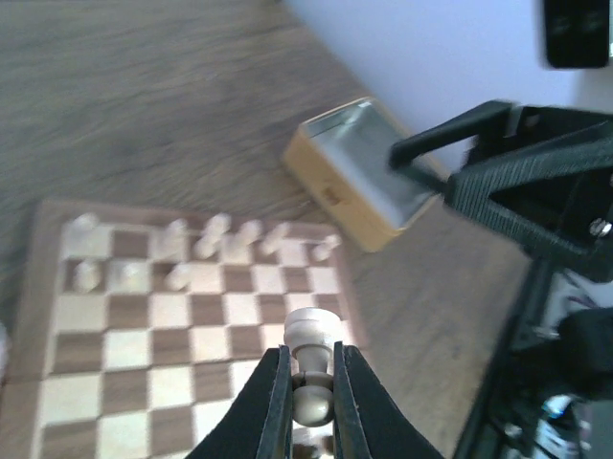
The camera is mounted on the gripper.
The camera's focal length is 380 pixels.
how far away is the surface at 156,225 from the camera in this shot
33.8cm.

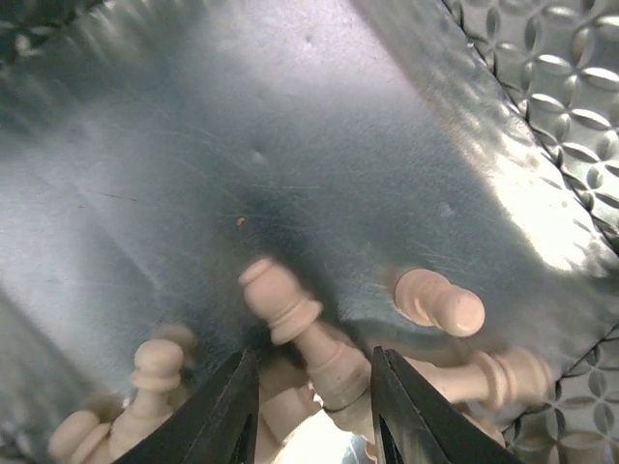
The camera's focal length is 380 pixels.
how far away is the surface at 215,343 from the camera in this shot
10.6cm.

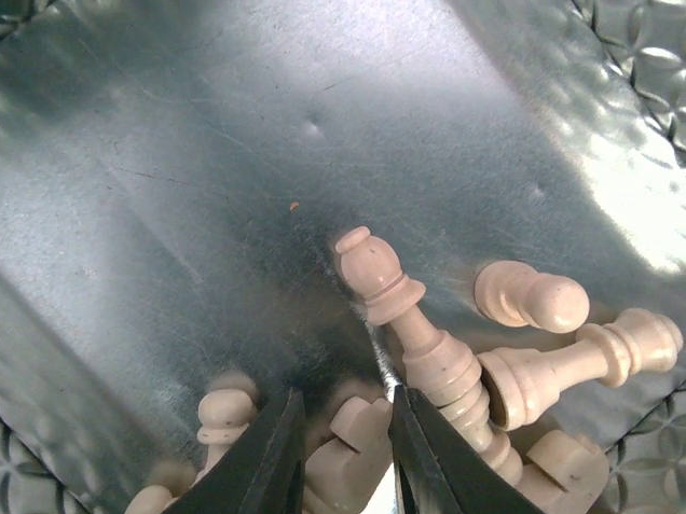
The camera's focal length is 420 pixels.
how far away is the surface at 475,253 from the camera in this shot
10.6cm.

